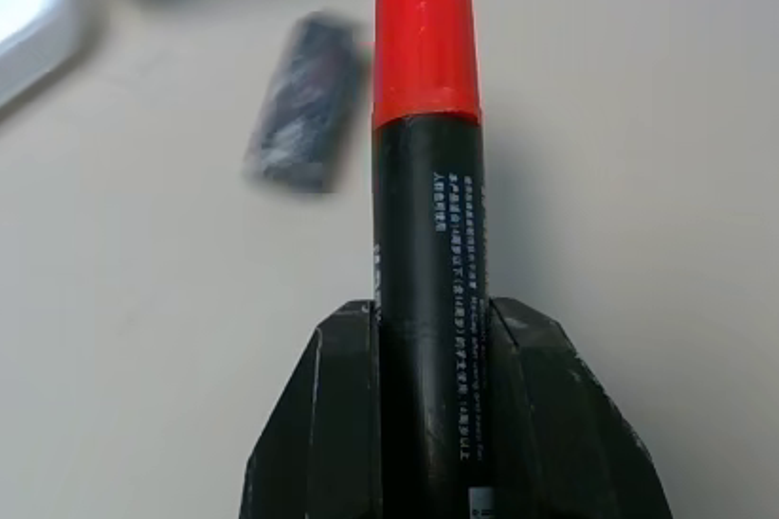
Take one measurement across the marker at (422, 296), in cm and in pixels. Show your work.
Physical size ≈ 1.6 cm
Endpoints: (375, 298), (485, 294)
Apparent size = √((485 − 375)² + (298 − 294)²) = 110 px
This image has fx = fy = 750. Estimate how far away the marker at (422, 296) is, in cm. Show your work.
Distance = focal length × physical size / apparent size = 750 × 1.6 / 110 = 10.9 cm
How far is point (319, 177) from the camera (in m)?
0.190
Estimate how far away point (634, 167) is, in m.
0.202
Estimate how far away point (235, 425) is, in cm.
18.4
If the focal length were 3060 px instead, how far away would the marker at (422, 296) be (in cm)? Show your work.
Distance = focal length × physical size / apparent size = 3060 × 1.6 / 110 = 44.5 cm
